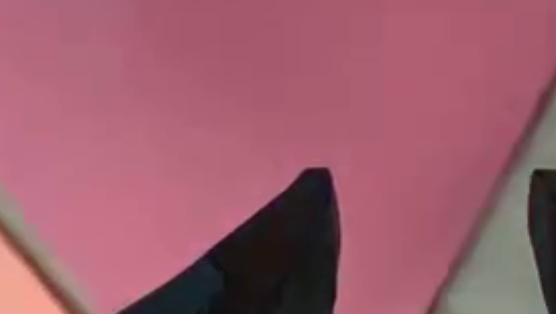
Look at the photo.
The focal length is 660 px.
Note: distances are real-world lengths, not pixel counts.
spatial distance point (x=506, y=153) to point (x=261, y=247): 7cm
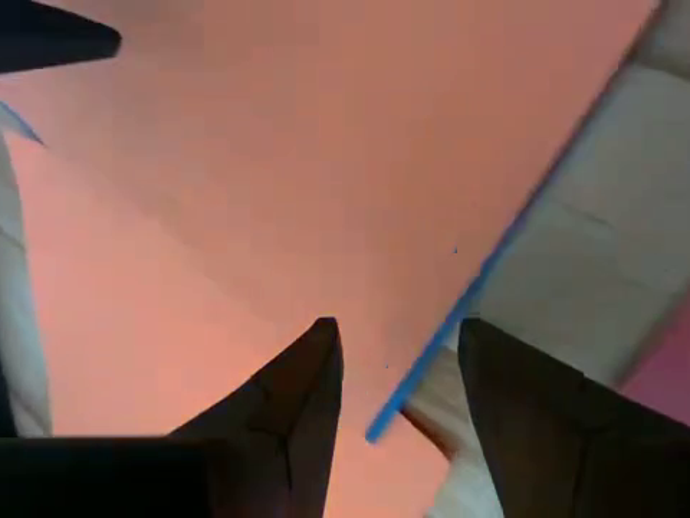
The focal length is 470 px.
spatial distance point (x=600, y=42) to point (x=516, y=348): 5cm
